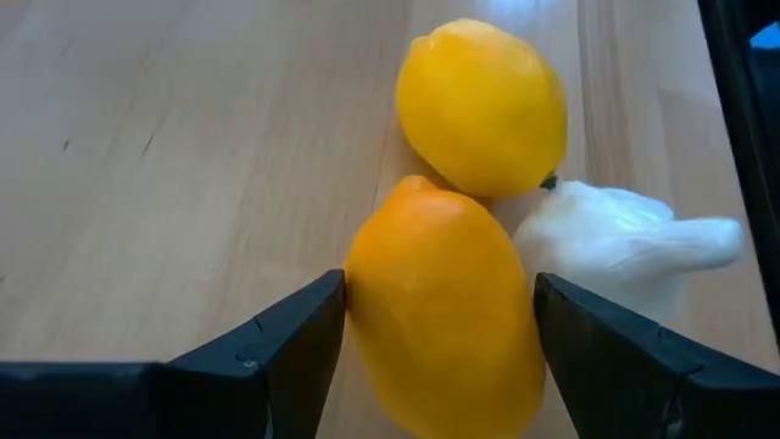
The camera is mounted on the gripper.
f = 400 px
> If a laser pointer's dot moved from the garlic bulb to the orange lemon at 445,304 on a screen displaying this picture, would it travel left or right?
left
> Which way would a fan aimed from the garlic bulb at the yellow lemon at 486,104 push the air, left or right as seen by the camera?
left
